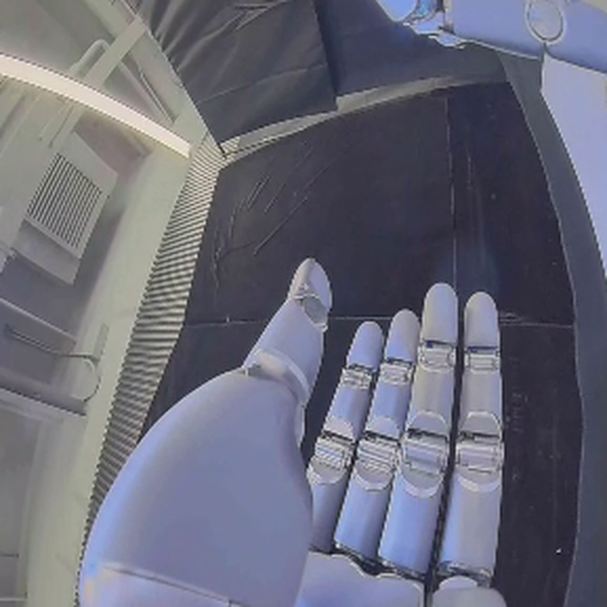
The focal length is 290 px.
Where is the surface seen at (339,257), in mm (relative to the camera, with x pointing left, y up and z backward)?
(-111, 117, -898)

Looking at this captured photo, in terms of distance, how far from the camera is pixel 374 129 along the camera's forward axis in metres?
1.045

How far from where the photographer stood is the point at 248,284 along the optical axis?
106.1 centimetres

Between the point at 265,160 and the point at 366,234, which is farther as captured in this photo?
the point at 265,160

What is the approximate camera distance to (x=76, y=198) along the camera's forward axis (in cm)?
163.9

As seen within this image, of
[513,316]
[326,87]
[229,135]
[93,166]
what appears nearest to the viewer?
[513,316]

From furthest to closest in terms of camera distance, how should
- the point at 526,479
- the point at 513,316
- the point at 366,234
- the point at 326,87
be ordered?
the point at 326,87 → the point at 366,234 → the point at 513,316 → the point at 526,479

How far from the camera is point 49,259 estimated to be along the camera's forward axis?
1.510 meters

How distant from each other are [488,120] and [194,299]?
127.0 centimetres

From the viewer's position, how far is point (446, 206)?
781mm

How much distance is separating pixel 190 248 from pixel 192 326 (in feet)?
1.311

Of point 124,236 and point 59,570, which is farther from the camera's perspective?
point 124,236

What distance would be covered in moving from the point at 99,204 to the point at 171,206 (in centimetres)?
68.1

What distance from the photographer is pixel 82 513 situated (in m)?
1.118

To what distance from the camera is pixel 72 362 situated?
1585mm

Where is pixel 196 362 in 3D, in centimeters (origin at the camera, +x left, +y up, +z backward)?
(42.3, -17.7, -106.4)

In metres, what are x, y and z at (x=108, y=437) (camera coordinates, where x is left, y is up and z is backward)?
(1.061, -0.539, -1.230)

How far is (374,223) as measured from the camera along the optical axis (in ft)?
2.886

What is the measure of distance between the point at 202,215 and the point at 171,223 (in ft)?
1.075

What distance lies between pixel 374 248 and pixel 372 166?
285 millimetres

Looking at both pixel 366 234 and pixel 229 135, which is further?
pixel 229 135

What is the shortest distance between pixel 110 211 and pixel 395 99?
77.76 inches

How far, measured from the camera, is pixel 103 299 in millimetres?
1652
